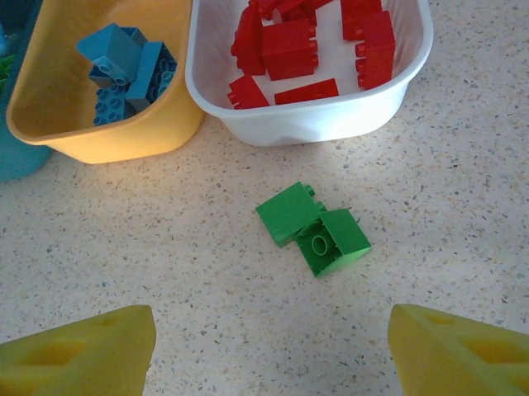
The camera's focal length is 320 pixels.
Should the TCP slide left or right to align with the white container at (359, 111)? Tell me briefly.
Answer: right
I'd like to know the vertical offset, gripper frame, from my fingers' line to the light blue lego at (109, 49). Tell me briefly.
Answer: Should be 68mm up.
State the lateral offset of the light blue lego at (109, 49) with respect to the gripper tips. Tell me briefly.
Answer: From here, 130mm to the left.
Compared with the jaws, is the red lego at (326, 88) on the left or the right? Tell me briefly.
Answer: Confirmed: right.
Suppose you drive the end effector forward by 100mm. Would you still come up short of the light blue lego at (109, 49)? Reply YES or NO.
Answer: YES
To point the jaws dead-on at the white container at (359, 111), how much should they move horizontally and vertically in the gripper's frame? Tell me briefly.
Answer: It's 57mm to the right and 33mm up.
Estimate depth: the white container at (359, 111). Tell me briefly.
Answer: Looks like 205mm.
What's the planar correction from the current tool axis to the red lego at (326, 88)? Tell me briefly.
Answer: Move 43mm to the right and 41mm up.
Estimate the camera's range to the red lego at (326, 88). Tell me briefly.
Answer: 242mm from the camera.
